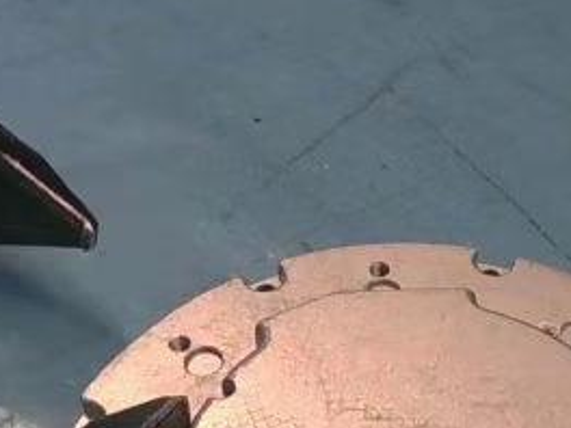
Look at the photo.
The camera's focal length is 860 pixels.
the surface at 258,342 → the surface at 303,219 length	9 centimetres
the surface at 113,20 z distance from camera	28 centimetres
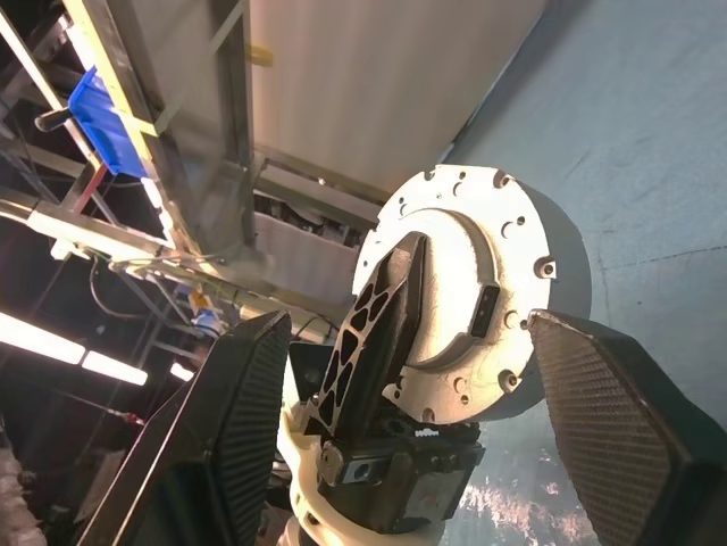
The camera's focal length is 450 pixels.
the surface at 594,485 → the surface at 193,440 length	7 centimetres
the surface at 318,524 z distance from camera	14 centimetres
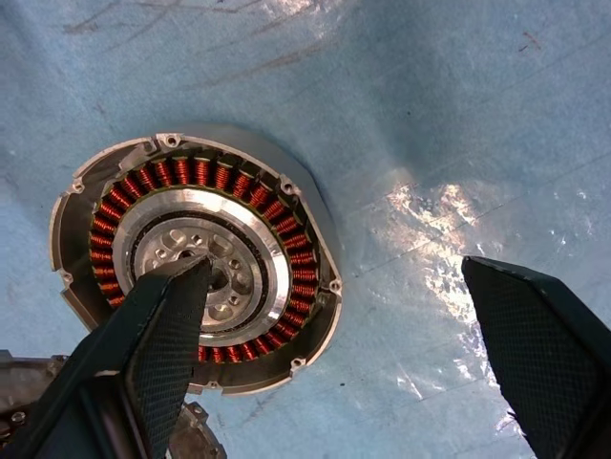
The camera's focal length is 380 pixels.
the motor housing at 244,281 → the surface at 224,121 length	5 centimetres
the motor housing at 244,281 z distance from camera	12 centimetres
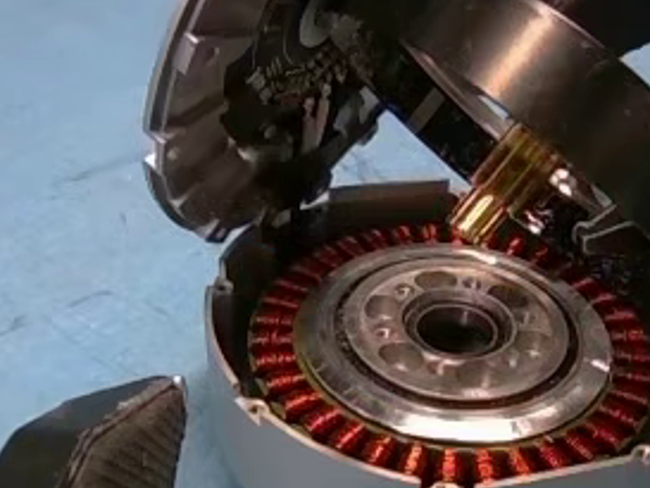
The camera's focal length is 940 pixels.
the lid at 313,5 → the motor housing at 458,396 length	7 centimetres
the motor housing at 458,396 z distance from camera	16 centimetres
